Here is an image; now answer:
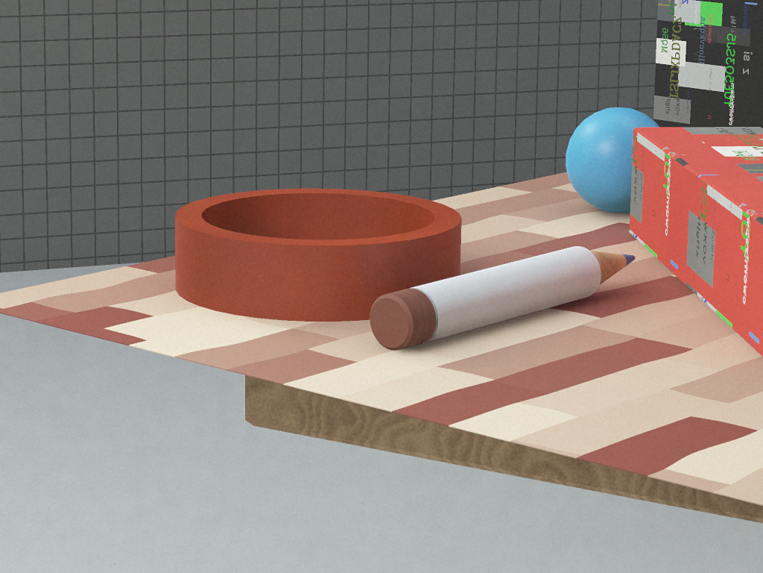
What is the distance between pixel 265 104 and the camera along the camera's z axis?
368.2 centimetres

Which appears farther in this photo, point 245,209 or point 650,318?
point 245,209

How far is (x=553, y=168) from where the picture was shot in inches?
153.33

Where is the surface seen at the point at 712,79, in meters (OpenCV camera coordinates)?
(0.139, -0.087, 1.031)

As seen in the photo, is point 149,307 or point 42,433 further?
point 42,433

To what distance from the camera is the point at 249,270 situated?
0.757m

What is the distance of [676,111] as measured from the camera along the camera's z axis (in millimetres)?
1046

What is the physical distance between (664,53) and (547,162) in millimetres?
2848

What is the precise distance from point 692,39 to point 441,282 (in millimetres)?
335

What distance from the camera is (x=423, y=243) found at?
76.6 centimetres

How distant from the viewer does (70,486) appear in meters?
2.596

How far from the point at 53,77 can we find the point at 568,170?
8.830 ft

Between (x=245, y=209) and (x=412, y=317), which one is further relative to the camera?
(x=245, y=209)

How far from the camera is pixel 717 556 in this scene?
2.410m

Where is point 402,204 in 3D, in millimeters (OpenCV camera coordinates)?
(7, -27, 822)

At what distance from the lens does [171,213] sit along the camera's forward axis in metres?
3.661

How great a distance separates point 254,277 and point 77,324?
56mm
